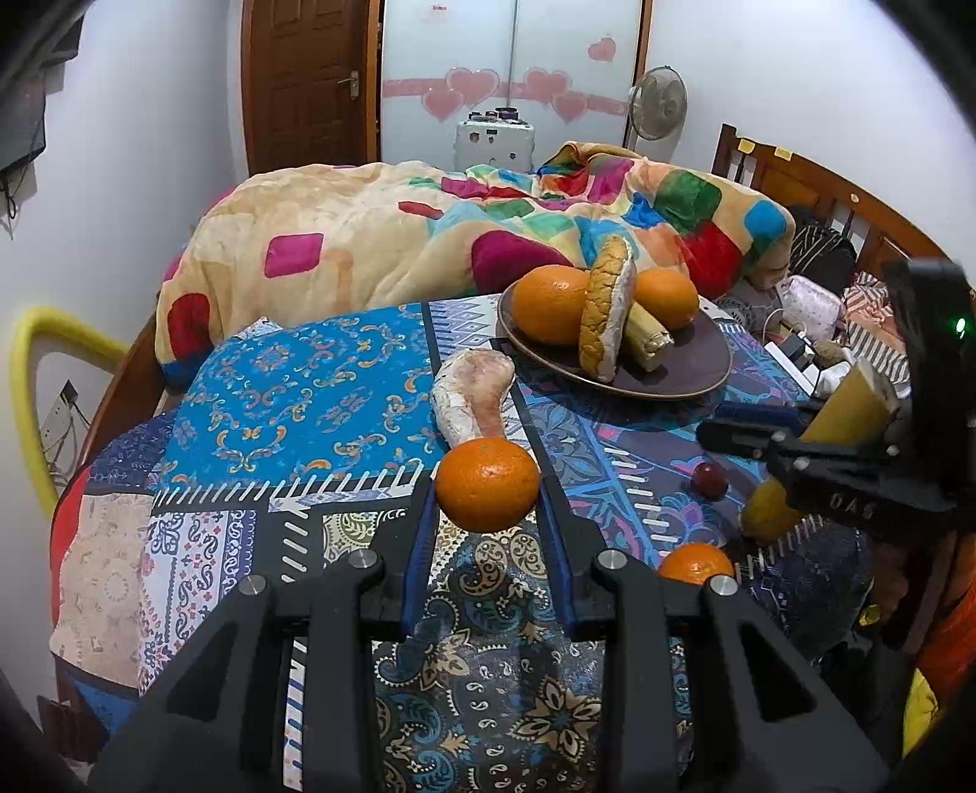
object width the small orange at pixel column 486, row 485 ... 3.1 cm.
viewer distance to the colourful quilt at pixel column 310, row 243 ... 48.0 cm.
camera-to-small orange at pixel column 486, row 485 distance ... 10.6 cm.
